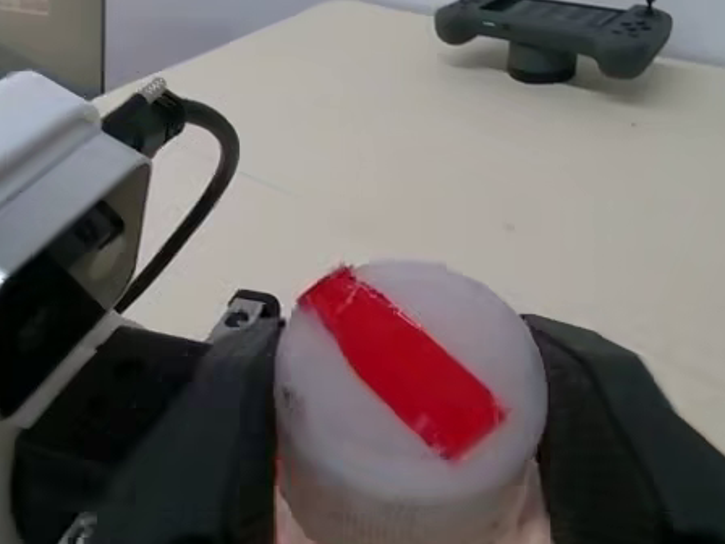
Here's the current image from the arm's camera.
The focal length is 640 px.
As far as I can tell, the spot at x=245, y=418 is 7.0 centimeters from the camera.
Depth comparison of the spot at x=46, y=26 and the white-and-red cap seen at x=405, y=408: the farther is the spot at x=46, y=26.
The camera depth at the spot at x=36, y=280 is 9.6 centimeters.
Relative to the camera, the spot at x=237, y=376 sits at a depth of 7.6 centimeters.
Measured from the camera, the spot at x=424, y=462 is 7.7 centimeters away.
The spot at x=508, y=397 lies at roughly 8.2 centimeters from the camera.
The camera sees the spot at x=486, y=463 at a depth of 7.8 centimeters.
